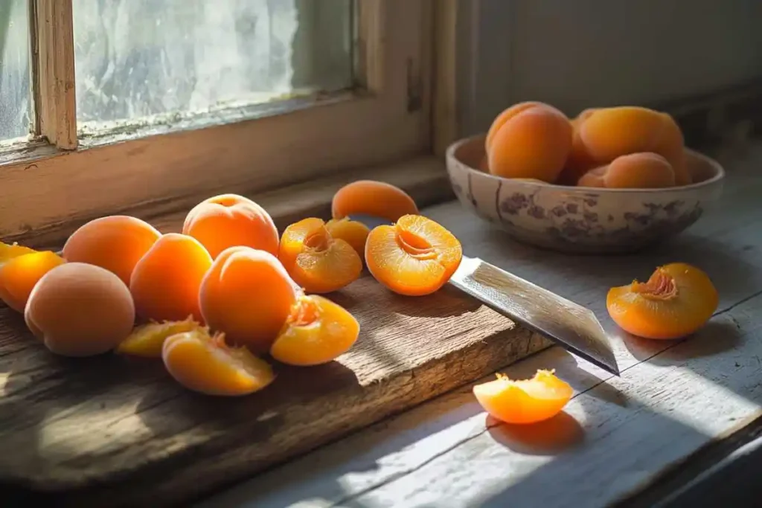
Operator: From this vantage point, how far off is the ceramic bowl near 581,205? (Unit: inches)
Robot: 32.1 inches.
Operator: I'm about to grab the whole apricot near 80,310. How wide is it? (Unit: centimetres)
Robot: 5.0 centimetres.
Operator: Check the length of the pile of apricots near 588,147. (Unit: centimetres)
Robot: 11.3 centimetres.
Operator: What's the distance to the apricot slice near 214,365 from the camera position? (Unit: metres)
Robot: 0.647 metres.
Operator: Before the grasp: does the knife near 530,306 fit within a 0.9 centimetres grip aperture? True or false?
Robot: False.
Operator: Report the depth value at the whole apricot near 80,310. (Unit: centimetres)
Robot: 67.0 centimetres.
